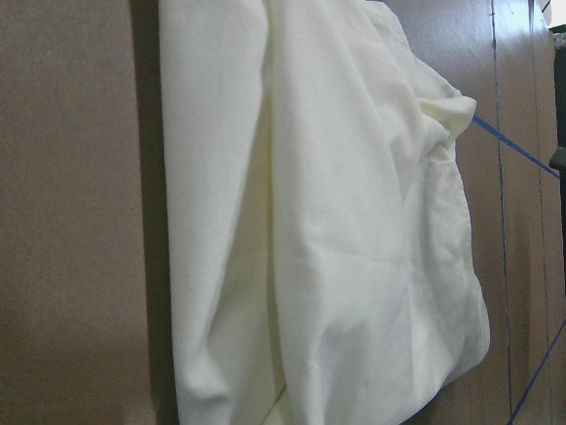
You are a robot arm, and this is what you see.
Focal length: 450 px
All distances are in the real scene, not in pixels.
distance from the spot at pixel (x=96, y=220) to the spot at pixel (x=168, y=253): 3.0 centimeters.
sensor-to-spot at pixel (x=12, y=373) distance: 11.8 centimeters.
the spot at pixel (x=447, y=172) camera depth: 38.9 centimeters.
